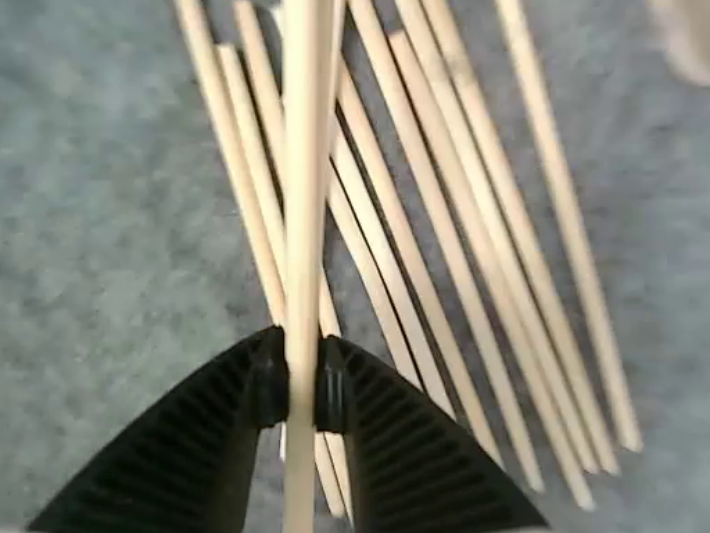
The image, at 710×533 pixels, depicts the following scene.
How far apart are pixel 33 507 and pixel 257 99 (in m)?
0.167

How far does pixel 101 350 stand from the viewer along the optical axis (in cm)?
19.8

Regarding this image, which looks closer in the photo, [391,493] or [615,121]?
[391,493]

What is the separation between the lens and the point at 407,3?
0.540 feet

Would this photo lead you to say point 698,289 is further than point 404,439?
Yes

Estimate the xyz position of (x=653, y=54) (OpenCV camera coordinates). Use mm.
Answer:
(86, -61, 185)

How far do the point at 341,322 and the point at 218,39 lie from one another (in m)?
0.095

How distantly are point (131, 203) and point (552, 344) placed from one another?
0.493ft

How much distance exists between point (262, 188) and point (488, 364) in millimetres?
103

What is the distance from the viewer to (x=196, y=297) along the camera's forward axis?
195 millimetres

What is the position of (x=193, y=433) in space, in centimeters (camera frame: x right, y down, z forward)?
(-2.5, 2.6, 9.8)

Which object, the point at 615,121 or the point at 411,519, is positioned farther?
the point at 615,121

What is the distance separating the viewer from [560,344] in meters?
0.226

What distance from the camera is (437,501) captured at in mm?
88

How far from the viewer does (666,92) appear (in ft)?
0.629

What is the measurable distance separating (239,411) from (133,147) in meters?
0.097

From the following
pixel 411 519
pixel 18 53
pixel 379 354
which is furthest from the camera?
pixel 379 354

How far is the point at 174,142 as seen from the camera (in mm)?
172

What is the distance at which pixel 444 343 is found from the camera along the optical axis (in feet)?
0.707

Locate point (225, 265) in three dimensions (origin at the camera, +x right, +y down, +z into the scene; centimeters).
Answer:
(-4.0, 0.0, 19.2)

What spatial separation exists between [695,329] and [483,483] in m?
0.177

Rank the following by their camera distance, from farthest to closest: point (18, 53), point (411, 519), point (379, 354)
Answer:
point (379, 354)
point (18, 53)
point (411, 519)

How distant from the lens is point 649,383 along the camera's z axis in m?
0.242
